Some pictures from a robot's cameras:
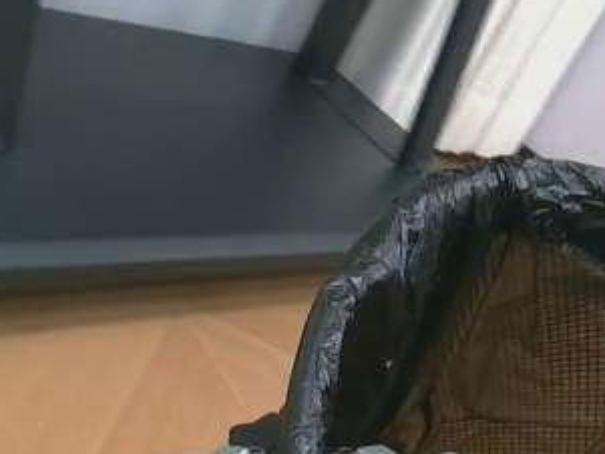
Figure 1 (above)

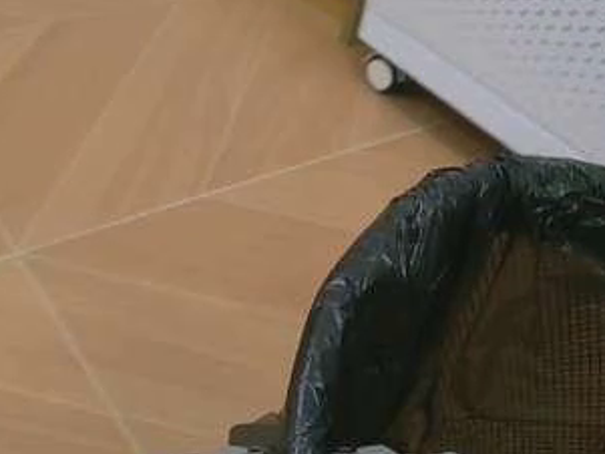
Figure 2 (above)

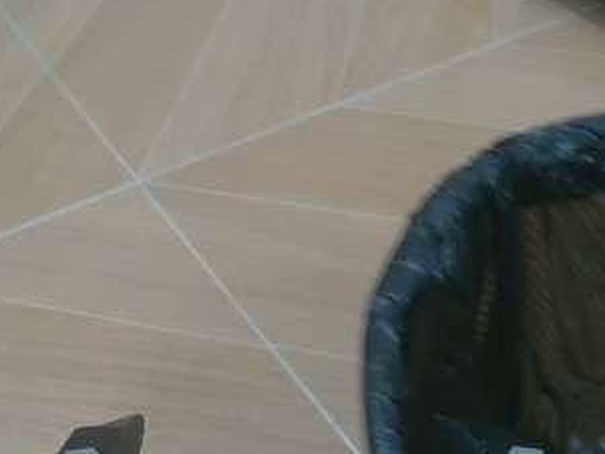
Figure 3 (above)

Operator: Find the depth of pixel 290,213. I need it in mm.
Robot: 622 millimetres
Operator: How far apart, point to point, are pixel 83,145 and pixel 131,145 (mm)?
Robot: 43 millimetres
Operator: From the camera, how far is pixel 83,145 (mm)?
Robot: 684 millimetres
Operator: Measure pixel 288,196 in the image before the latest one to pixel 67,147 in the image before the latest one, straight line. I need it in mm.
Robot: 245 millimetres
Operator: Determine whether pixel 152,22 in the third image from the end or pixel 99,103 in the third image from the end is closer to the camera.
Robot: pixel 99,103 in the third image from the end
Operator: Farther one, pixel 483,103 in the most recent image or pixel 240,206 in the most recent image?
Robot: pixel 483,103 in the most recent image
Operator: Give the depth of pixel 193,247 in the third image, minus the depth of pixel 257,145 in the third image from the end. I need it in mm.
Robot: -235 millimetres
